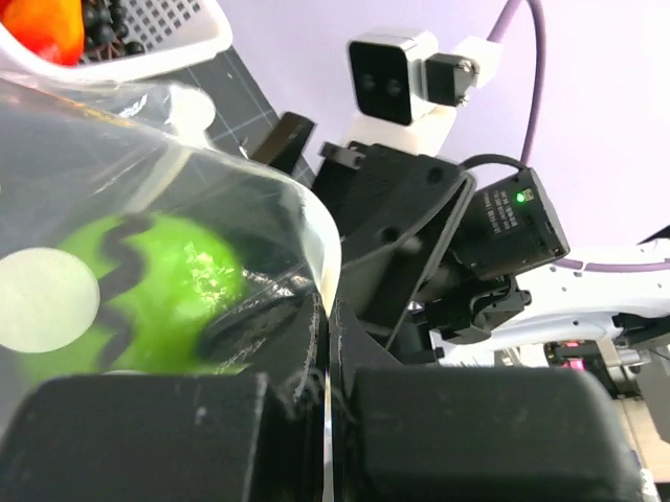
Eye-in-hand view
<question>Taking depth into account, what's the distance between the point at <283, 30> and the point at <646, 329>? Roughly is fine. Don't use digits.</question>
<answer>Sixty-three centimetres.</answer>
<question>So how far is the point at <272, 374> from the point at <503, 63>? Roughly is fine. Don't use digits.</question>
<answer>Sixty-four centimetres.</answer>
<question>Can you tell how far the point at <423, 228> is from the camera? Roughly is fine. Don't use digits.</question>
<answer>Seventeen centimetres.</answer>
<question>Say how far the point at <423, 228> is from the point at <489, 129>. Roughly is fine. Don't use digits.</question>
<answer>Fifty-three centimetres.</answer>
